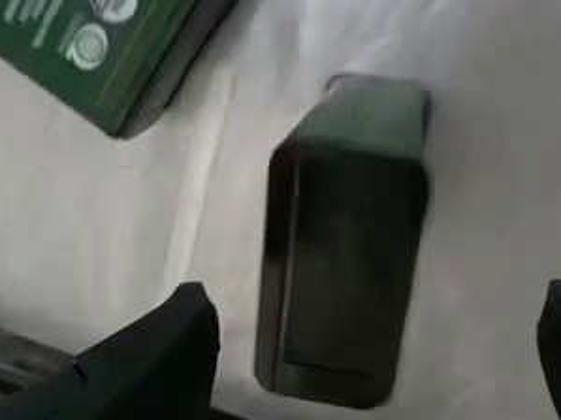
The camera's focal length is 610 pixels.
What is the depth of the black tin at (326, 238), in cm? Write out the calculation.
Actual span ≈ 3.1 cm
Opposite edges: (264, 232), (419, 248)
Span in pixels = √((419 − 264)² + (248 − 232)²) = 156 px
Distance = focal length × actual span / span in pixels = 610 × 3.1 / 156 = 12.1 cm
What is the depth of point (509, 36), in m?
0.191
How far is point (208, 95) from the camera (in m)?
0.212
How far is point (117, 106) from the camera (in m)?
0.180
